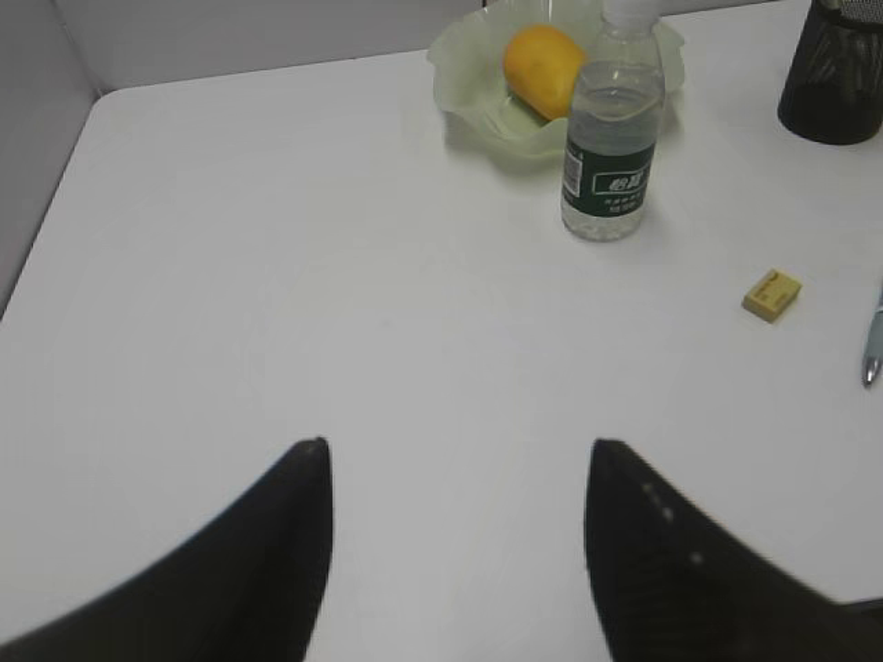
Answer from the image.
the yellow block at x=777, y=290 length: 3.4 centimetres.
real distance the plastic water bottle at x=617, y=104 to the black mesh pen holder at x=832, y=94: 21.7 centimetres.
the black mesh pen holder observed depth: 51.5 centimetres.
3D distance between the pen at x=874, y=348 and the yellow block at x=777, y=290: 6.2 centimetres.
